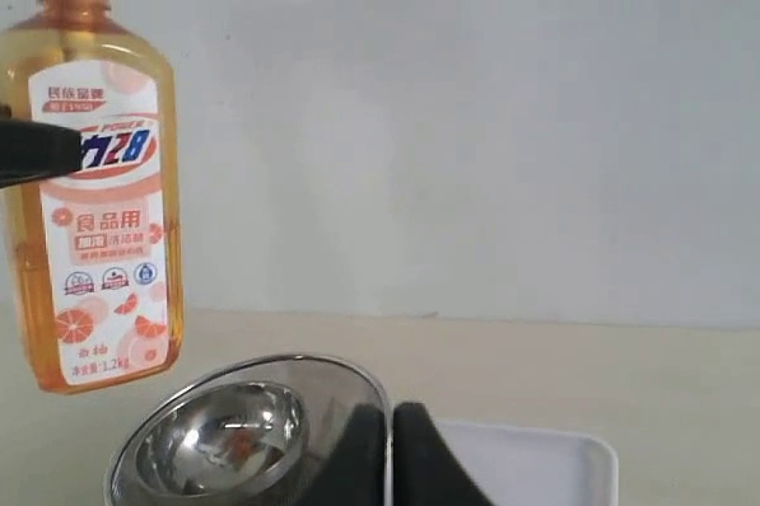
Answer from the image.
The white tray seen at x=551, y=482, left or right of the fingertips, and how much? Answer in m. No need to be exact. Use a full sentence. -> Compared with the fingertips, the white tray seen at x=551, y=482 sits off to the side by 0.13 metres right.
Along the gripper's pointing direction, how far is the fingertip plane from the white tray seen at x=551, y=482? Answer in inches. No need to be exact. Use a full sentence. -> To be level with the white tray seen at x=551, y=482, the gripper must still advance 12 inches.
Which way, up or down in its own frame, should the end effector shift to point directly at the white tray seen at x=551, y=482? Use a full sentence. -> In the tool frame, pointing straight at the white tray seen at x=551, y=482 requires the gripper to move down.
